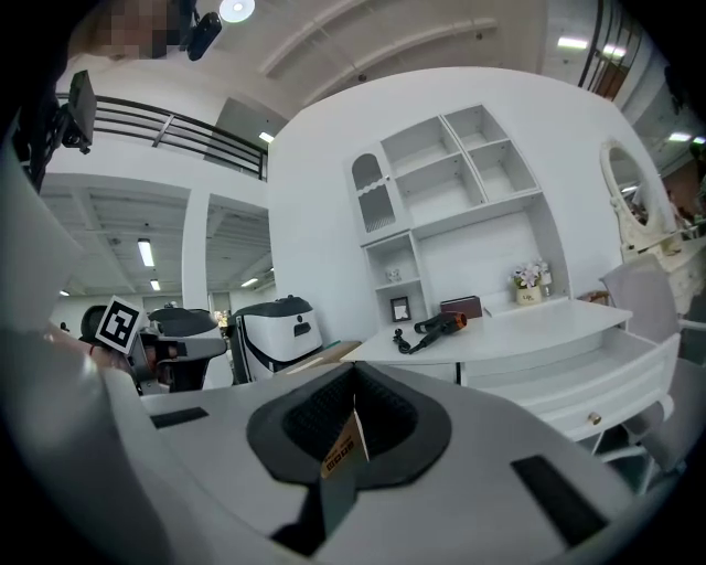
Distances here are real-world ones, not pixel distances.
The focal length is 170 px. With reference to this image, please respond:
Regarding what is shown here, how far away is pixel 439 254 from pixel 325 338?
113.9cm

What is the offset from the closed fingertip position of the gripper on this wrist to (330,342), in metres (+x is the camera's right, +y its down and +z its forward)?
(-0.209, 0.484, 1.302)

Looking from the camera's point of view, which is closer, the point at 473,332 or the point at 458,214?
the point at 473,332

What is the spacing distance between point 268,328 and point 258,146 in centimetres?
310.9

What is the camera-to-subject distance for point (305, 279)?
1578 mm

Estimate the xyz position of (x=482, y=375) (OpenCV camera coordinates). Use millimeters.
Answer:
(384, 284, 390)

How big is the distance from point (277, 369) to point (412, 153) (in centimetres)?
174.8

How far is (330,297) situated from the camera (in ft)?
4.58

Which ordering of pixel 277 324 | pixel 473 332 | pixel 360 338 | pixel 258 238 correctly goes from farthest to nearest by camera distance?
pixel 258 238
pixel 360 338
pixel 277 324
pixel 473 332

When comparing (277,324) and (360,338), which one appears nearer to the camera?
(277,324)

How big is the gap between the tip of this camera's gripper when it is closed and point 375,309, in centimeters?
84.5

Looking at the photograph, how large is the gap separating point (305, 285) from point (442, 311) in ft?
4.03

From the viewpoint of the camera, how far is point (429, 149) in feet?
3.10

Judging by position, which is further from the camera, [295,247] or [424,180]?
[295,247]

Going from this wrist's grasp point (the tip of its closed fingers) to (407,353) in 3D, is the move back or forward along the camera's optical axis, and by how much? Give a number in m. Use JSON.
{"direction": "forward", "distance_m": 0.432}

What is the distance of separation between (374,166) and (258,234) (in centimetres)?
281.9

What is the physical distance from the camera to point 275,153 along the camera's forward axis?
6.671ft

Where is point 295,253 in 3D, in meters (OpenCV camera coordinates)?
(-0.621, -0.295, 1.659)

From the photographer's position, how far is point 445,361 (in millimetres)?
424

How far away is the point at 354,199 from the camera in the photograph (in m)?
0.98

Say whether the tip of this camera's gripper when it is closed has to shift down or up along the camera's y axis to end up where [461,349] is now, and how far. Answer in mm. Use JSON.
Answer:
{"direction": "down", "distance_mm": 159}

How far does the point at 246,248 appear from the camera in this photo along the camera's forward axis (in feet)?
10.98

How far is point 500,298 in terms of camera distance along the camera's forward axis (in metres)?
0.77

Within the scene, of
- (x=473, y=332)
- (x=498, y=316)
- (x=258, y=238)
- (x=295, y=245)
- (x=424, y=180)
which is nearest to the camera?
(x=473, y=332)

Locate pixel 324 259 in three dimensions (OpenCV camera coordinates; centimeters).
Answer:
(-26.1, -19.0, 142.6)

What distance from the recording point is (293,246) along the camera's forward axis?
1670mm

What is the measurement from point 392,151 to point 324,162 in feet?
2.53
